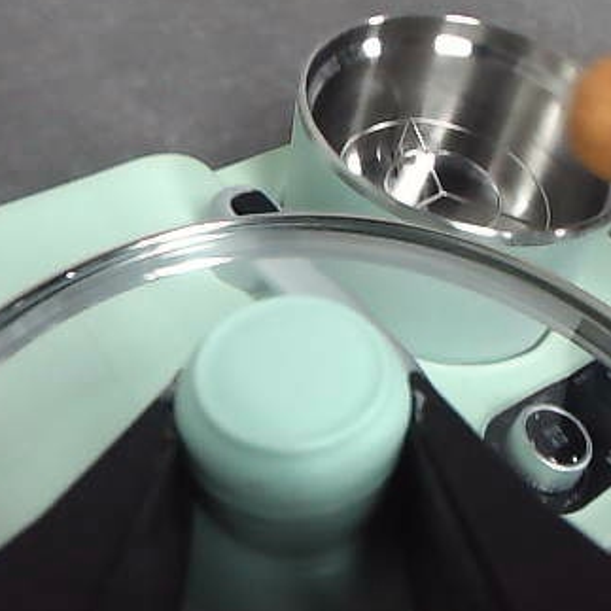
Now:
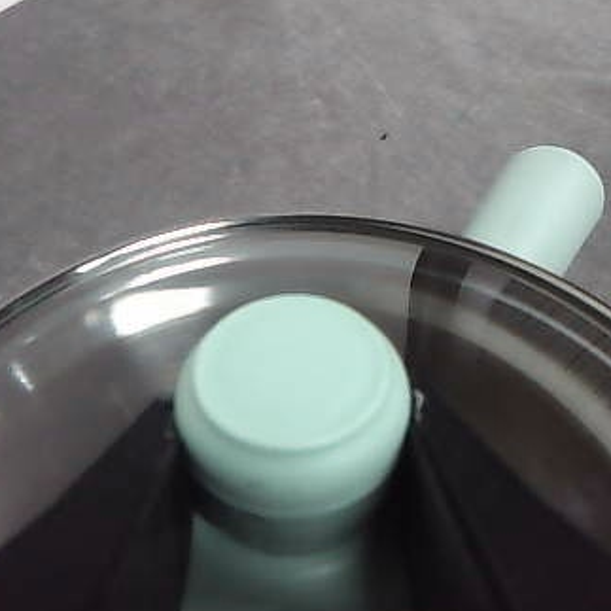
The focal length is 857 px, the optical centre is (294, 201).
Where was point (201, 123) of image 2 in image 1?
[453, 10]
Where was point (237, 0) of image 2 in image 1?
out of view
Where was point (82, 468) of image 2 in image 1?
moved
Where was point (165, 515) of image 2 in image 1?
on the gripper
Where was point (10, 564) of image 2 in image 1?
on the gripper
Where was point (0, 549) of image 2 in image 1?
on the gripper
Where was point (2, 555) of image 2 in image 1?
on the gripper
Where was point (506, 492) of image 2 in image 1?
on the gripper
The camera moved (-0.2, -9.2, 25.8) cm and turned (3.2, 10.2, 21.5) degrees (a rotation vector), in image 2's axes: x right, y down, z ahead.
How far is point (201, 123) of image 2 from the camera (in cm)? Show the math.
In image 1: (453, 10)
Lens distortion: small
With the camera's turn undone = (453, 10) rotated by (-3.2, -10.2, -21.5) degrees = (231, 44)
Shift in y = 44 − 123 = -79 px
Pixels from centre = 44 − 201 = -157 px
Depth = (focal length × move down − pixels from centre × move ahead) ÷ shift = (857 × (-9.2) − (-157) × 25.8) ÷ (-79) = (-7884.4 − (-4050.6)) ÷ (-79) = -3833.8 ÷ (-79) = 48.5 cm
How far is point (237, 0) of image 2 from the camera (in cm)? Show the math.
In image 1: out of view, so can't triangulate
Estimated depth ≈ 58.9 cm
